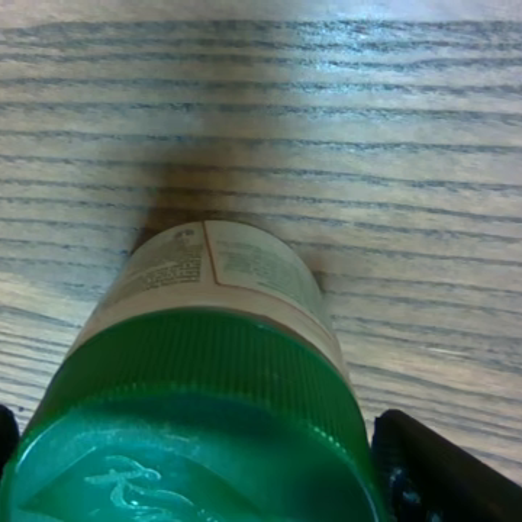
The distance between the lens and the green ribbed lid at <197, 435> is 2.7 inches.
